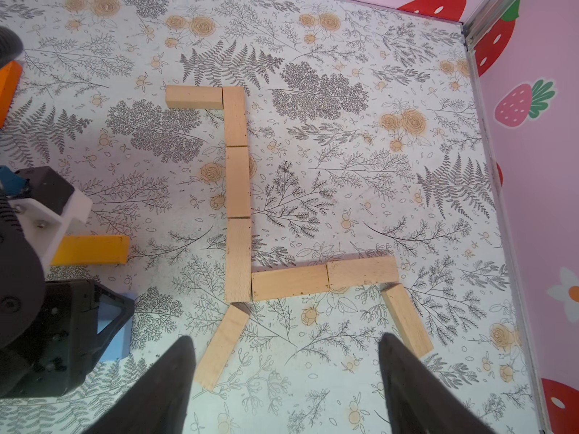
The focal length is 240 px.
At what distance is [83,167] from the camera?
298 mm

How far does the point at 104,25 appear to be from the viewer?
0.36 m

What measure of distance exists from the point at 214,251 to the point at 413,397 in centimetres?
25.7

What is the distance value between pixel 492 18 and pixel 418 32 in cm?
12.8

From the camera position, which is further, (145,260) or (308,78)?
(308,78)

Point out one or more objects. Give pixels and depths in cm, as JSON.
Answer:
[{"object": "tan blocks", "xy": [238, 181], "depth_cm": 30.8}]

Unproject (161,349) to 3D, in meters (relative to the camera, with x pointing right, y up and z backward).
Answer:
(-0.138, -0.132, -0.261)

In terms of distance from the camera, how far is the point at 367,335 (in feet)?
0.97

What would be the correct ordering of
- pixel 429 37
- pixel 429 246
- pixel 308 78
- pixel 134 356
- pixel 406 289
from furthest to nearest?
pixel 429 37
pixel 308 78
pixel 429 246
pixel 406 289
pixel 134 356

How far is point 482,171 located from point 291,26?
384 millimetres

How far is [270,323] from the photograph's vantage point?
284 millimetres

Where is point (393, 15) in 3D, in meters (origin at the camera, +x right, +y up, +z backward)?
(0.194, 0.353, -0.454)

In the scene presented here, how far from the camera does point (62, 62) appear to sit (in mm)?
331

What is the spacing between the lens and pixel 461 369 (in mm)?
304

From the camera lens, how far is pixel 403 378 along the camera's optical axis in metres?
0.08

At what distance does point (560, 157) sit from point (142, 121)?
1.928 feet

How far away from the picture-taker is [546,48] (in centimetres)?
38.0
